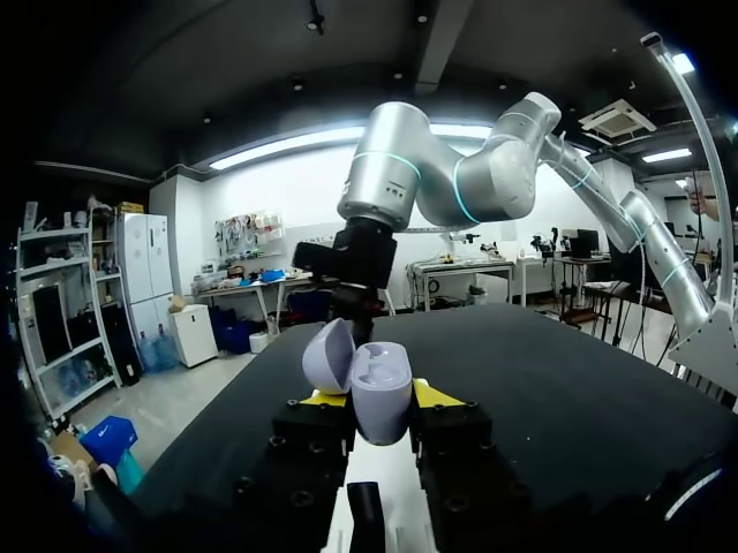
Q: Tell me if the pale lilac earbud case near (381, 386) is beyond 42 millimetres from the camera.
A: yep
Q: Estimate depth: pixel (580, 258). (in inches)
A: 83.1 inches
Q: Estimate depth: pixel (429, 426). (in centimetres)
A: 7.0 centimetres
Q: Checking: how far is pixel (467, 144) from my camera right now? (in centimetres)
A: 291.3 centimetres
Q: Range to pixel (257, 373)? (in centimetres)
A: 38.2 centimetres
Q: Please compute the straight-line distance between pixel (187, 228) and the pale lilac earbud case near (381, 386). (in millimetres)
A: 3982 millimetres
